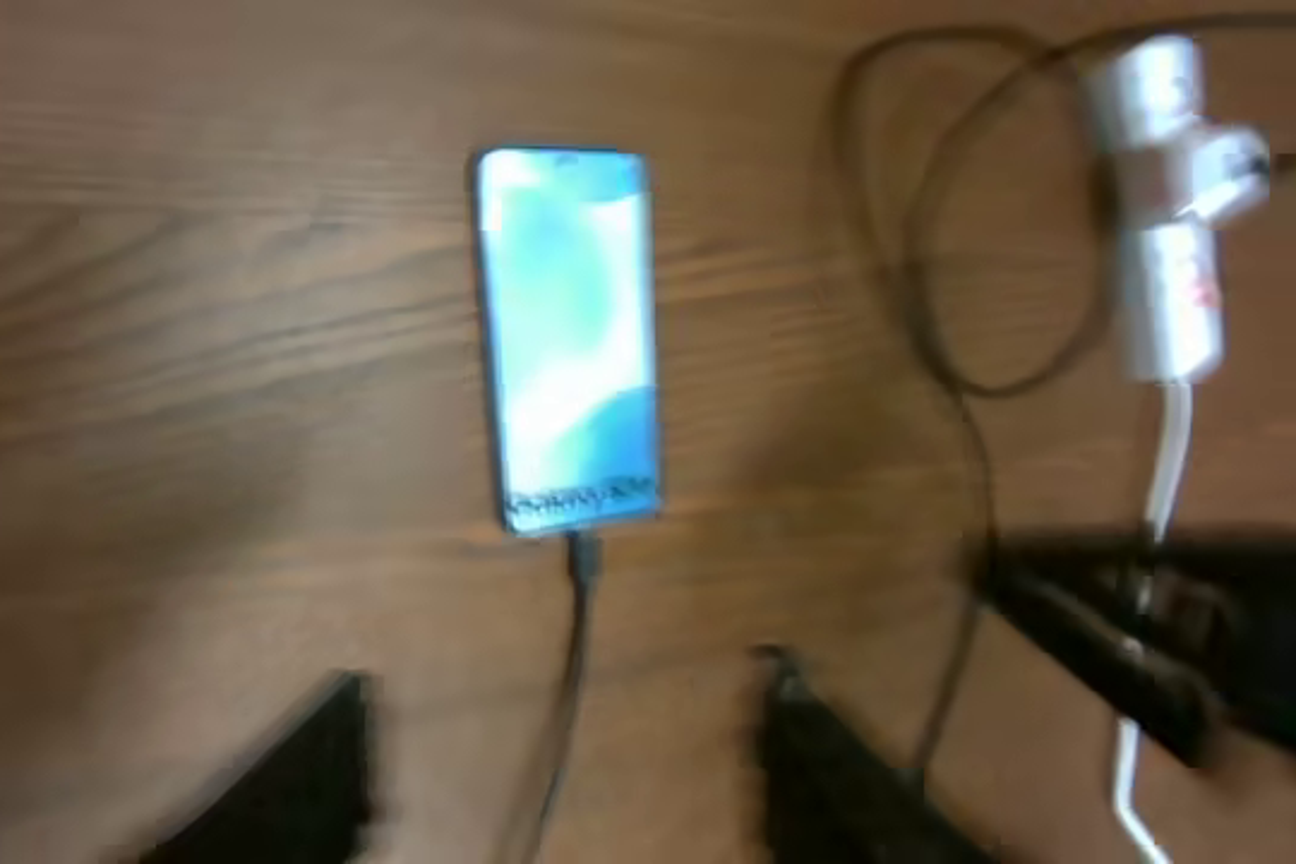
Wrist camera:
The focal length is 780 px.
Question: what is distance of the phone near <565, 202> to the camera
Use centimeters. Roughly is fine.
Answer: 31 cm.

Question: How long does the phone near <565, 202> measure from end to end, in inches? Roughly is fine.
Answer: 6 in.

